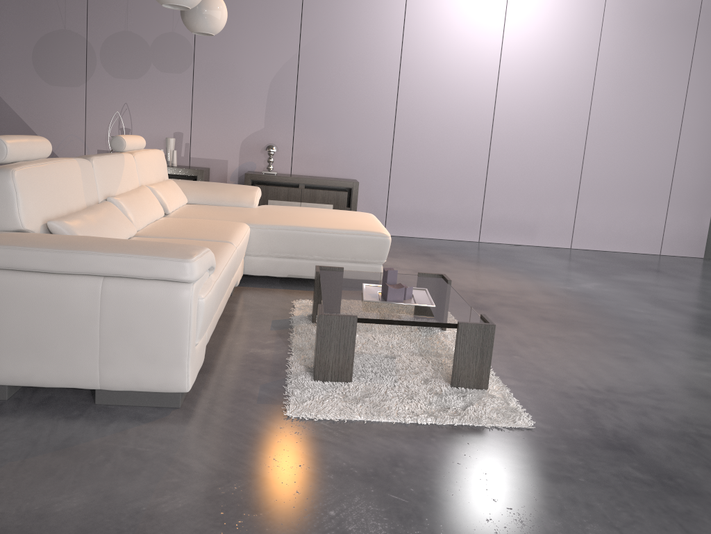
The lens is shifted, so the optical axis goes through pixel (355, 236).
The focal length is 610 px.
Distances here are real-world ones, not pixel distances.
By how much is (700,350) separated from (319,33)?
4.32 m

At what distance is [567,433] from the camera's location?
2.17m

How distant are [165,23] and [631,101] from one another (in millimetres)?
4707

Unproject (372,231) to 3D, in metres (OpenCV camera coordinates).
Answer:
(0.11, -0.03, 3.87)

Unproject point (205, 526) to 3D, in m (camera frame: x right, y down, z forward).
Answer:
(-0.37, 0.70, 1.50)

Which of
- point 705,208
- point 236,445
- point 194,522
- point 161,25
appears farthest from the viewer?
point 705,208

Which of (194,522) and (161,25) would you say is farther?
(161,25)

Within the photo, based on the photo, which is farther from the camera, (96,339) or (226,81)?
(226,81)

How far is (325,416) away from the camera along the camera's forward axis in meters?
2.12

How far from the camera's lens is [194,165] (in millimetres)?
6081

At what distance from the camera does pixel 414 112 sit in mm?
6164

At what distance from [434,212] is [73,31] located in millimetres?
3890

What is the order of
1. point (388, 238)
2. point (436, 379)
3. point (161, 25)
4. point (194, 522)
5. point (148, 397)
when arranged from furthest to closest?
point (161, 25), point (388, 238), point (436, 379), point (148, 397), point (194, 522)

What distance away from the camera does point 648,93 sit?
6.32 meters

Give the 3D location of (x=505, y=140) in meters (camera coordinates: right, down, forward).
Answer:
(1.53, -0.98, 6.28)

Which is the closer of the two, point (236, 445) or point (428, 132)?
point (236, 445)

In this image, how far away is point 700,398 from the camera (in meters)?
2.61

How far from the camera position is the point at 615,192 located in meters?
6.47

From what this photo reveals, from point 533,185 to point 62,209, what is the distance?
4.94 metres

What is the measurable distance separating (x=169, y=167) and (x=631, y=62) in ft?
15.4

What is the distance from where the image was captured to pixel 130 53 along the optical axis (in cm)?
586

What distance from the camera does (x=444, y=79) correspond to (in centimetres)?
613

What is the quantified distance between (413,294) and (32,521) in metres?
1.74
